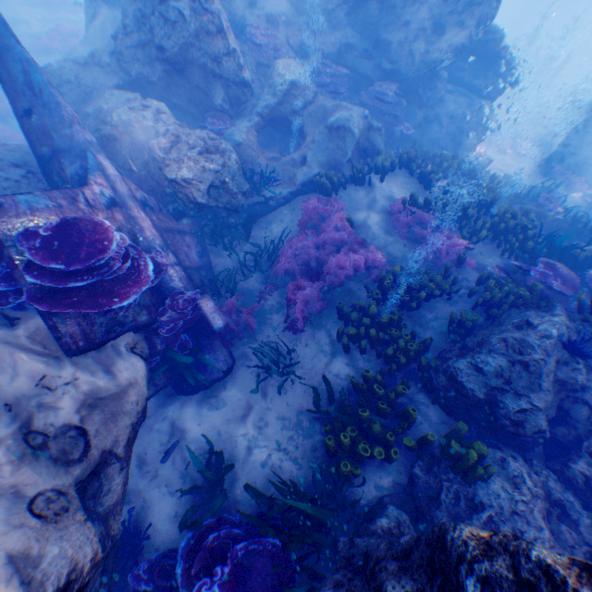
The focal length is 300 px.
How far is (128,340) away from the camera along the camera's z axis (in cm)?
512

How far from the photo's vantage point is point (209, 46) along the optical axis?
27.0 ft

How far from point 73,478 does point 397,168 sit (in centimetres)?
1080

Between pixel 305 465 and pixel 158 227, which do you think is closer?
pixel 305 465

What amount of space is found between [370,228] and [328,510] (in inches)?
266

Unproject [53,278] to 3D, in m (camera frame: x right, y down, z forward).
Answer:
(-3.42, -0.24, 4.17)

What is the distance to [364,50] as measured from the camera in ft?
36.1

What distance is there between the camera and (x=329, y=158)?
9.34 m

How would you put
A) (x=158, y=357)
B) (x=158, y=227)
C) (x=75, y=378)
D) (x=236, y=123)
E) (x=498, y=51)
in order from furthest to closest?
(x=498, y=51) > (x=236, y=123) > (x=158, y=227) > (x=158, y=357) > (x=75, y=378)

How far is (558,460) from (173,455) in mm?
6656

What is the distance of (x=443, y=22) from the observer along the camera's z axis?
34.7ft

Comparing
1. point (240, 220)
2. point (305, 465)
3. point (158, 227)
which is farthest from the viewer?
point (240, 220)

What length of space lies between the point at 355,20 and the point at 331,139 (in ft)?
18.3

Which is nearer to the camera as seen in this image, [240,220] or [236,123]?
[240,220]

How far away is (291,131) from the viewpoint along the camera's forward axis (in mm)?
10844

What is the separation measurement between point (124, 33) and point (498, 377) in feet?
39.8

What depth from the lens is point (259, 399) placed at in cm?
603

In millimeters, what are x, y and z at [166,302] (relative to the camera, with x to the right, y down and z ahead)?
(-2578, 138, 5871)

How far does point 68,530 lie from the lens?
9.29 ft

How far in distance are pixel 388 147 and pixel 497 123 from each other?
57.8ft

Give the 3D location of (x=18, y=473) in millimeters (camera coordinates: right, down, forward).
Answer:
(-2771, 1766, 2951)

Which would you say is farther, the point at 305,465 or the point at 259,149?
the point at 259,149

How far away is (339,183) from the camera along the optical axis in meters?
9.21
